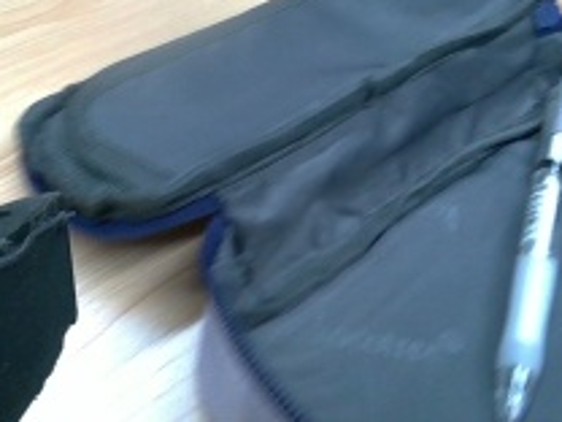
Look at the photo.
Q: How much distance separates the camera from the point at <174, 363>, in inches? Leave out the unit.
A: 6.9
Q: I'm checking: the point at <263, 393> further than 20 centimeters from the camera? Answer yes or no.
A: No
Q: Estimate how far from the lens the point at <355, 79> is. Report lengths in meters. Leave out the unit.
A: 0.196
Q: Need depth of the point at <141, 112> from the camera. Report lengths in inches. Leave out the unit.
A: 8.0
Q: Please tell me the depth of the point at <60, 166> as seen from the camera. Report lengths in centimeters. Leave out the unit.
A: 19.1
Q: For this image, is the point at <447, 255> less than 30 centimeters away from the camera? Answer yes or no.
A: Yes
